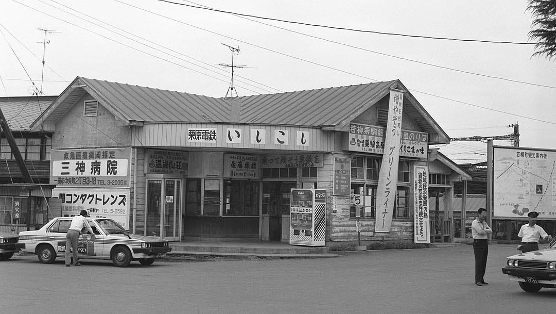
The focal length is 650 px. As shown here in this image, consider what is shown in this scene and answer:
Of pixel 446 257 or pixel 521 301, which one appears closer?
pixel 521 301

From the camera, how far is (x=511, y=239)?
32.5 metres

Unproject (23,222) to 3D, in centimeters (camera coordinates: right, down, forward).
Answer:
(-1005, 261, 2575)

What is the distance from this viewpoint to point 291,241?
24.4 metres

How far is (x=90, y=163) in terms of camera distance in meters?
25.7

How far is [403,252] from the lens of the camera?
2516cm

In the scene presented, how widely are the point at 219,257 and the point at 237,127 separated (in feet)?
15.2

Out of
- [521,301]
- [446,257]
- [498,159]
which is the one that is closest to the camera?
[521,301]

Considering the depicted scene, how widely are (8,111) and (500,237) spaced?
26.5 m

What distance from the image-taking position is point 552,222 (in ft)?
108

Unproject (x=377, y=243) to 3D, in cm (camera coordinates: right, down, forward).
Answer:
(399, 344, 2606)

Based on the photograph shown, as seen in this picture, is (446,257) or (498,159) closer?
(446,257)

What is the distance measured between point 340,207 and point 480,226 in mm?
9830

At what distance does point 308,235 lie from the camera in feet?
78.3

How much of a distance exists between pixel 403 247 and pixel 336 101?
21.7ft

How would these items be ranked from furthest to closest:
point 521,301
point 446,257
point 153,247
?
point 446,257, point 153,247, point 521,301

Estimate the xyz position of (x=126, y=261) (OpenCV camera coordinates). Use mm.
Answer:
(-4334, 2973, 18609)

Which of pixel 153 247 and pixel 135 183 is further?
pixel 135 183

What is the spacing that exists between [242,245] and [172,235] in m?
2.83

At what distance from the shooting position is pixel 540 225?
109ft

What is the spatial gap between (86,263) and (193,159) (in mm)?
6914

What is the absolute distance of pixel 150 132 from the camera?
78.7 ft

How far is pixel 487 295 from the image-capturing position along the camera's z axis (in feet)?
43.0
